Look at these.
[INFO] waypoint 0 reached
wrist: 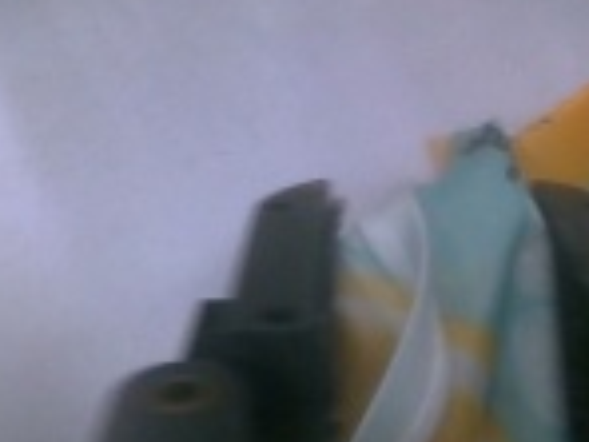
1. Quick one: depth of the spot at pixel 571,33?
5.2in
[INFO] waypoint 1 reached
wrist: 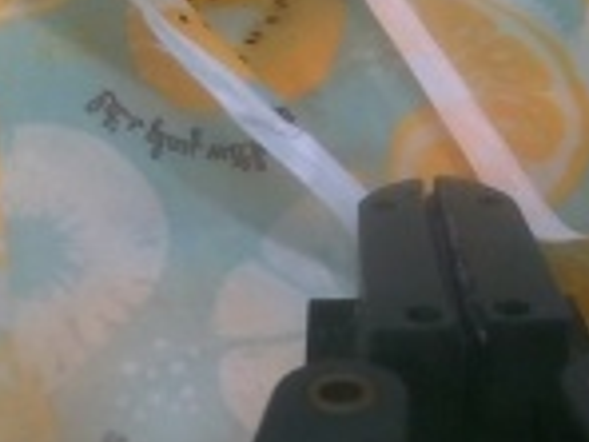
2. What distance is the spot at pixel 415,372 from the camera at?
3.1in
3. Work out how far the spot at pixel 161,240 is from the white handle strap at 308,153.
1.0in
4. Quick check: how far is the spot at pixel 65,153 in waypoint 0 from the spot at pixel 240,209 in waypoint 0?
1.1in
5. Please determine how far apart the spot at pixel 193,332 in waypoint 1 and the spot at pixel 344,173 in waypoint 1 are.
1.2in
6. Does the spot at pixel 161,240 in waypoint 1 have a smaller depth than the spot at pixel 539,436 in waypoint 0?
no
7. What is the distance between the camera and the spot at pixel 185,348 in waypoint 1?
4.3in
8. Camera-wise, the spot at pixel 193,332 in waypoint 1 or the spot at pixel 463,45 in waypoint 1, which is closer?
the spot at pixel 193,332 in waypoint 1
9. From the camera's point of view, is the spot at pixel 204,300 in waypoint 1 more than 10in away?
no
